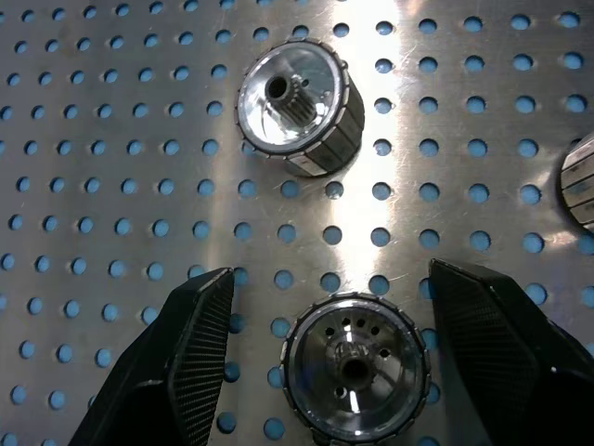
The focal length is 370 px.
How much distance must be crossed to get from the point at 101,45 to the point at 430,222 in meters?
0.15

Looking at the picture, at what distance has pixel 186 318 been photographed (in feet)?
0.24

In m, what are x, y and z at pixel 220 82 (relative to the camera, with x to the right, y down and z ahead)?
(-0.028, -0.054, 0.136)

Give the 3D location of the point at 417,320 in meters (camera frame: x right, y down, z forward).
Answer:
(0.037, 0.028, 0.110)

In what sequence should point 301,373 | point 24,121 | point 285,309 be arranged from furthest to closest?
point 24,121, point 285,309, point 301,373

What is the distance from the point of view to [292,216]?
0.12 m

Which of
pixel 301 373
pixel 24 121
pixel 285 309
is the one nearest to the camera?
pixel 301 373

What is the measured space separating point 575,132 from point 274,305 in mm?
108

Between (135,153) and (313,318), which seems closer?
(313,318)

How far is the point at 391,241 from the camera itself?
0.12 metres

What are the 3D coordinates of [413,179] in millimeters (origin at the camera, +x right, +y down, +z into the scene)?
(38, -15, 117)

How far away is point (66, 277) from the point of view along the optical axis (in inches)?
5.29

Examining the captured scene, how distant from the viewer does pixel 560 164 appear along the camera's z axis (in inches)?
4.32

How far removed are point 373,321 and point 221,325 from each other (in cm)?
4.1

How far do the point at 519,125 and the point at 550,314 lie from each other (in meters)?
0.06

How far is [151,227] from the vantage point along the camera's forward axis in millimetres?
131

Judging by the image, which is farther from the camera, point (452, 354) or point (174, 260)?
point (174, 260)

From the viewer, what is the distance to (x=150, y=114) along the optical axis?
0.14 m

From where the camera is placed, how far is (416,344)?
0.09m

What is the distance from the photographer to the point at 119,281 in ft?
0.43

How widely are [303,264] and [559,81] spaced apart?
0.328 ft

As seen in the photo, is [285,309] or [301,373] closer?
[301,373]
